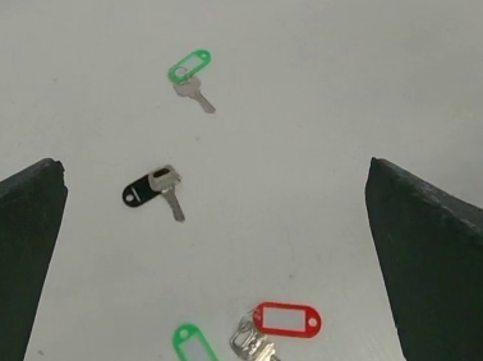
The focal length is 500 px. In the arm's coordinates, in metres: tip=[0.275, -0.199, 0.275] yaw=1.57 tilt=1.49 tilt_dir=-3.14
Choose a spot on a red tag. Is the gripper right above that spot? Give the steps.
Red tag: pixel (274, 319)
Spot straight below the gripper: (248, 338)
Error right in the image ≈ 0.019 m
Error up in the image ≈ 0.012 m
Image right, in the arm's axes = (cos(yaw), sin(yaw)) = (cos(1.57), sin(1.57)) = (0.001, 1.000)
Image up, in the arm's axes = (-sin(yaw), cos(yaw)) = (-1.000, 0.001)
Move = error right · image right + error up · image up = 0.019 · (0.001, 1.000) + 0.012 · (-1.000, 0.001) = (-0.012, 0.019) m
Goal = tip + move = (0.275, -0.199) + (-0.012, 0.019) = (0.263, -0.180) m
Length of the move = √((-0.012)² + 0.019²) = 0.022 m
Lined up (within 0.02 m)? 0.022 ≥ 0.02, so no
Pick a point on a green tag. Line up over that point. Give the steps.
Green tag: pixel (197, 357)
Spot straight below the gripper: (248, 338)
Error right in the image ≈ -0.036 m
Error up in the image ≈ -0.013 m
Image right, in the arm's axes = (cos(yaw), sin(yaw)) = (cos(1.57), sin(1.57)) = (0.001, 1.000)
Image up, in the arm's axes = (-sin(yaw), cos(yaw)) = (-1.000, 0.001)
Move = error right · image right + error up · image up = -0.036 · (0.001, 1.000) + (-0.013) · (-1.000, 0.001) = (0.013, -0.036) m
Goal = tip + move = (0.275, -0.199) + (0.013, -0.036) = (0.288, -0.235) m
Length of the move = √(0.013² + (-0.036)²) = 0.038 m
Lined up before the move (within 0.02 m)? 0.038 ≥ 0.02, so no
